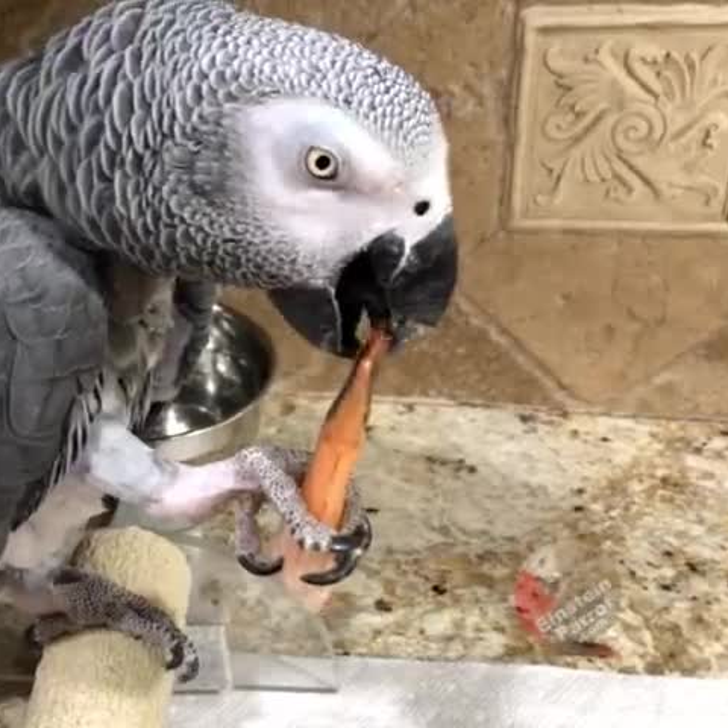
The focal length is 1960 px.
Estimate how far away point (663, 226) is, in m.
0.821
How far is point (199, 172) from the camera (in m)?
0.607
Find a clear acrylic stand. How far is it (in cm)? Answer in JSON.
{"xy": [217, 627], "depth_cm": 76.6}
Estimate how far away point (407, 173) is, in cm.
59.9
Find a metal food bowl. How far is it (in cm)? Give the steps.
Pixel: (217, 395)
Endpoints: (178, 460), (258, 326)
Apparent size = sqrt((258 - 178)^2 + (460 - 326)^2) = 156 px
True size: about 6.6 cm
Distance = focal length * true size / apparent size = 1960 * 6.6 / 156 = 82.9 cm
